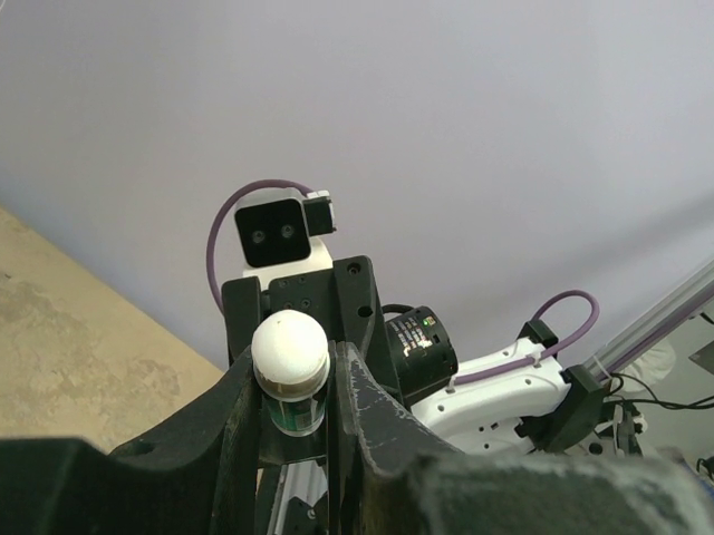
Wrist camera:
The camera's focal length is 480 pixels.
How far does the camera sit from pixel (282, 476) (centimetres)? 71.4 cm
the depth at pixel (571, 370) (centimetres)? 45.9 cm
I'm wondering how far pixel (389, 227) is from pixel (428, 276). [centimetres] 10.1 cm
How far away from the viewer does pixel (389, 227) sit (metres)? 0.740 m
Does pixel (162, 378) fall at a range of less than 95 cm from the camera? Yes
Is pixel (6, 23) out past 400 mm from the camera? Yes
